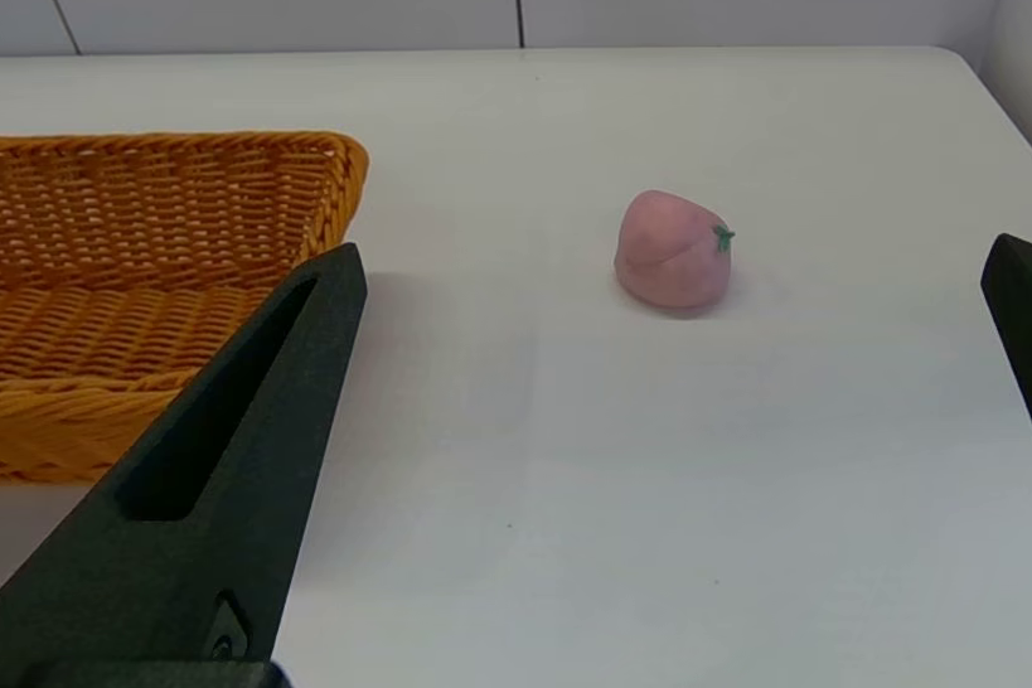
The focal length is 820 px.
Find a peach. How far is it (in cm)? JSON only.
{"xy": [673, 250], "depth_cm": 37.4}
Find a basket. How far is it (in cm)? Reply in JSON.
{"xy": [42, 281], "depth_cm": 41.8}
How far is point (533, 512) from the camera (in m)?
0.307
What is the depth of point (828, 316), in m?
0.390
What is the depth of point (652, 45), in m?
0.653
